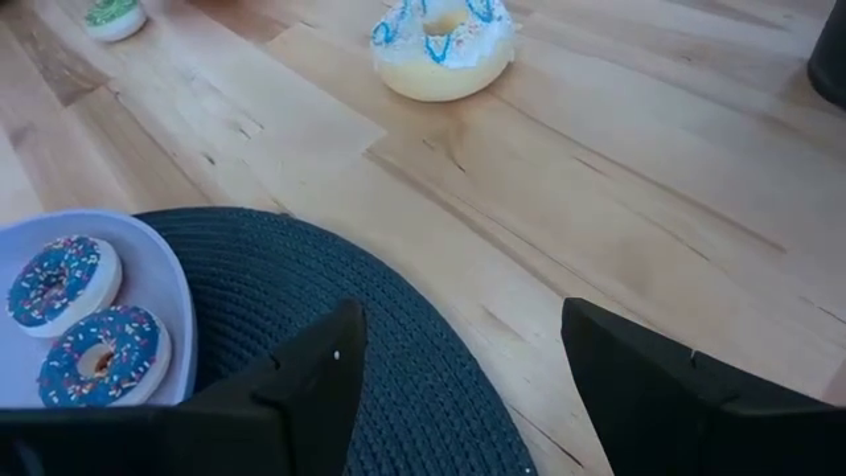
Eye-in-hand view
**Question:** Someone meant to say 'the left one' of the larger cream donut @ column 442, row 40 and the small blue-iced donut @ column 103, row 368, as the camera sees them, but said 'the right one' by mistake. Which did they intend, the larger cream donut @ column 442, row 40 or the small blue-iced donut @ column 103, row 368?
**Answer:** The small blue-iced donut.

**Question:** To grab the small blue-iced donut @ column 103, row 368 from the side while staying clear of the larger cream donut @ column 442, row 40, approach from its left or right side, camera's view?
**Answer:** Left.

